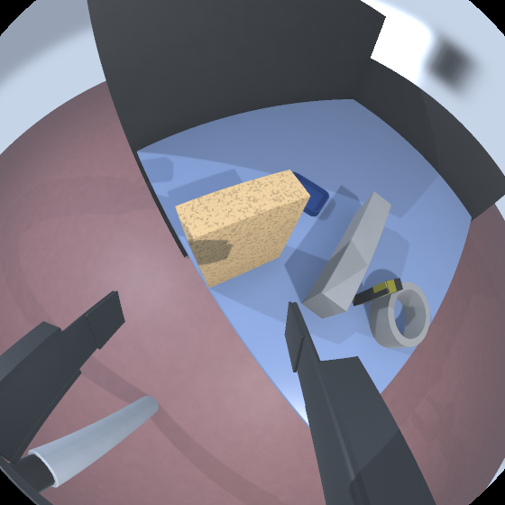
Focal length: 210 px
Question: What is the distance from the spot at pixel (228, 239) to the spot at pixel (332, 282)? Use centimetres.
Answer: around 12.6 centimeters

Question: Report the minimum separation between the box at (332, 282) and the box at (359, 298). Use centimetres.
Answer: around 2.4 centimeters

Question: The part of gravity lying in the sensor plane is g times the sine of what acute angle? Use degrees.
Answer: around 24 degrees

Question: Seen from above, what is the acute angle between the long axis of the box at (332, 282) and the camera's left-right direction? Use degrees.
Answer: around 52 degrees

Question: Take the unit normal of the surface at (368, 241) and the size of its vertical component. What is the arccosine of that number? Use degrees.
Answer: around 0 degrees

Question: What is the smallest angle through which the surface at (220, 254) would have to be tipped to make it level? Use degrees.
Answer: around 90 degrees

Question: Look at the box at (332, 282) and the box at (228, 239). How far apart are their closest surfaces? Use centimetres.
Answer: around 6.5 centimeters

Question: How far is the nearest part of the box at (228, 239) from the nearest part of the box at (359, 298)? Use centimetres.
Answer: around 12.8 centimeters

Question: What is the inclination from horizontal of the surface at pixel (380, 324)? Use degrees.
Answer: around 90 degrees

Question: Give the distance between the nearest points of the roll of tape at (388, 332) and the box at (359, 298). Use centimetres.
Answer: around 0.7 centimeters

